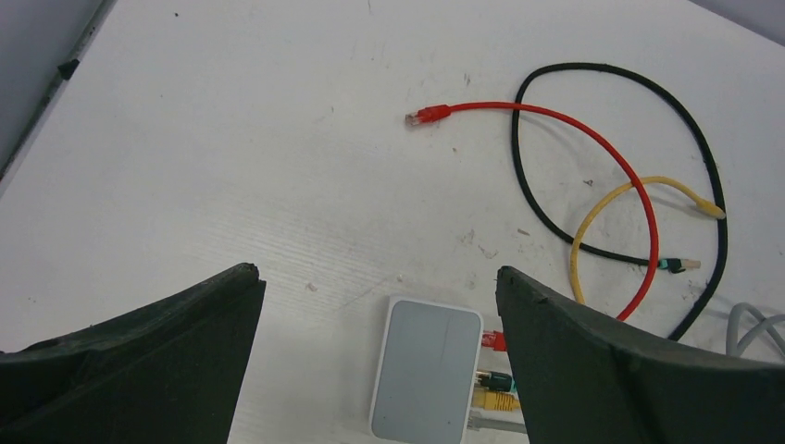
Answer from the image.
From the fingertips, the distance to the yellow plug at (500, 401) comes to 19.8 cm.
The red plug at (434, 113) lies ahead of the gripper tips, along the gripper axis, by 22.8 cm.
The lateral correction needed for the red plug at (434, 113) is to the right.
